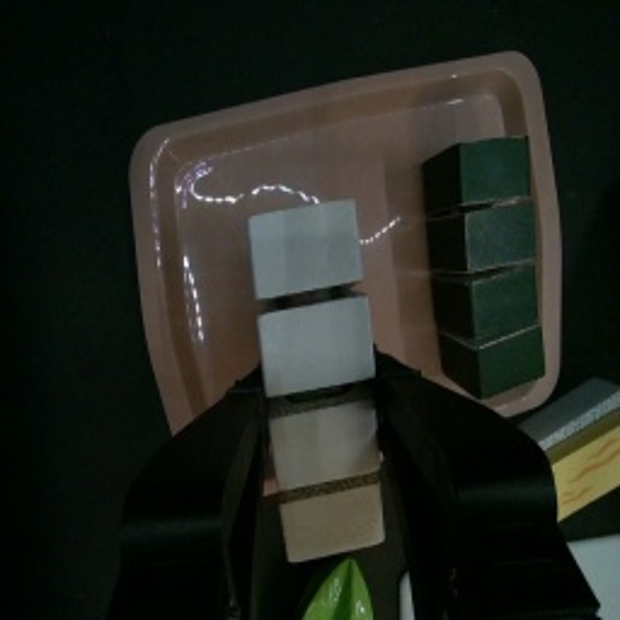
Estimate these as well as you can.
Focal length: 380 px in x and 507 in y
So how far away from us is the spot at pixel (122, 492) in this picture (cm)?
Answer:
17.8 centimetres
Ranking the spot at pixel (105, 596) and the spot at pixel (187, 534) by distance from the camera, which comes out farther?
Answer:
the spot at pixel (105, 596)
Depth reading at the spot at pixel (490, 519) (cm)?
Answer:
7.1 centimetres
